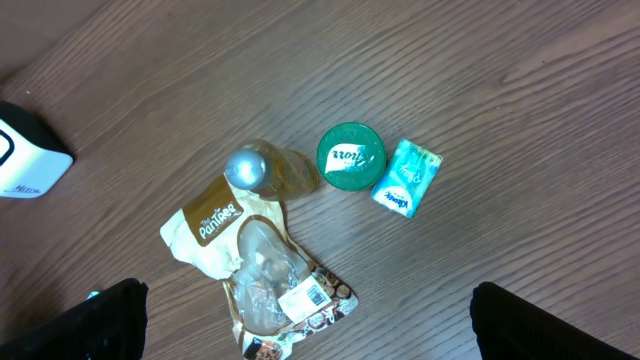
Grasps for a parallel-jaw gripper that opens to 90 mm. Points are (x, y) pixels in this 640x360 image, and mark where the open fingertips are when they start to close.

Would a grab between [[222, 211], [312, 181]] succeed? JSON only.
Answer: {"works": false, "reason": "slips"}

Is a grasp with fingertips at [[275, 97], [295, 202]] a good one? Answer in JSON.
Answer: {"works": false, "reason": "slips"}

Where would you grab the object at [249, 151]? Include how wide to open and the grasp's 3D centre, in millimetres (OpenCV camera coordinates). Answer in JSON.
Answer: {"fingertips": [[263, 206], [269, 129]], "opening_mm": 63, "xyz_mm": [-41, -9, 265]}

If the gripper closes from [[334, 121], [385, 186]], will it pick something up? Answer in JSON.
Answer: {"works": true}

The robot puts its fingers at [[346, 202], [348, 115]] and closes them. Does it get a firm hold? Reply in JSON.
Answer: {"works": true}

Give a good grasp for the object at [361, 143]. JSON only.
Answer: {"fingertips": [[351, 114], [362, 202]]}

